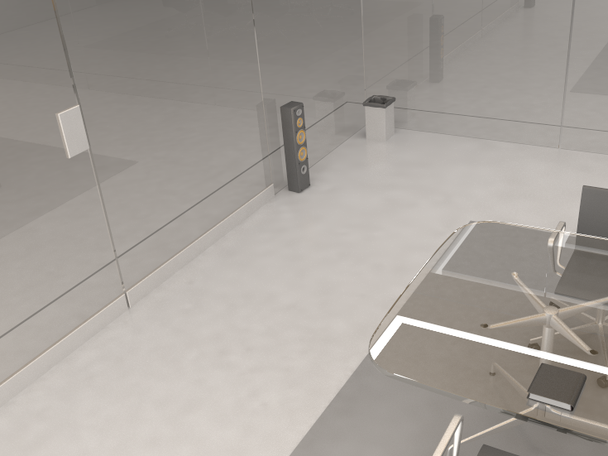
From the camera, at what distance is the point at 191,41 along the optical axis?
4702mm

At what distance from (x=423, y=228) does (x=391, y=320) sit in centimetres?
227

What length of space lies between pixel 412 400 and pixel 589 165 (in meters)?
3.23

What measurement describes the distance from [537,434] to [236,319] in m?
1.87

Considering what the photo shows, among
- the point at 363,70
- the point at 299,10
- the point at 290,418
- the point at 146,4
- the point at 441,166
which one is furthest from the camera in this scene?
the point at 363,70

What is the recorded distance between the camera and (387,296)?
449cm

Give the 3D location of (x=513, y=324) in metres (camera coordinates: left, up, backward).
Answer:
(-0.85, -0.39, -2.94)

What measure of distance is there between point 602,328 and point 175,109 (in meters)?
2.93

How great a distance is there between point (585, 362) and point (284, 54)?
369 centimetres

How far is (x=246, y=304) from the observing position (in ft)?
14.9

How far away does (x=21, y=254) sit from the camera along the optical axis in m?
3.83

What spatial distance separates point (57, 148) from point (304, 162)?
2327 millimetres

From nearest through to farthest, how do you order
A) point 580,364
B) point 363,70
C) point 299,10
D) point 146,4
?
point 580,364 < point 146,4 < point 299,10 < point 363,70

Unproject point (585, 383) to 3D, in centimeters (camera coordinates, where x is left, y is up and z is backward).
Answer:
(-101, -56, -259)

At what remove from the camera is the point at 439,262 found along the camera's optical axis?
341 cm

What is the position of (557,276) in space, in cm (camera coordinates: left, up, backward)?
(-113, -22, -322)

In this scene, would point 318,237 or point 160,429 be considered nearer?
point 160,429

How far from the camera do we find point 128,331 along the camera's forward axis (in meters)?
4.39

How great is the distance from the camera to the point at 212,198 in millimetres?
5175

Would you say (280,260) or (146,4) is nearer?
(146,4)

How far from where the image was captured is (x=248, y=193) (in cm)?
556

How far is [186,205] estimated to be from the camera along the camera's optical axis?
195 inches

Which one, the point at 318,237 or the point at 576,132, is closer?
the point at 318,237
